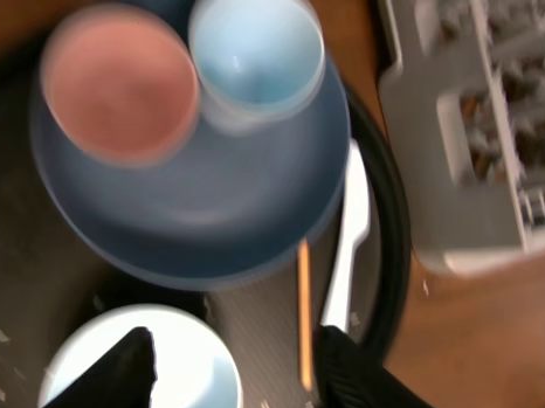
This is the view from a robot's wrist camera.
[request] Right or left: which direction should I push the round tray at 0,281 to close its gap with the photo's centre line?
[reply] Right.
[request] Starting from the middle of the photo, should the arm slide left or right to touch the pink cup?
[reply] Left.
[request] With the gripper at the image centre, which of its sides is more likely to bump the pink cup, right or left?
[reply] Left.
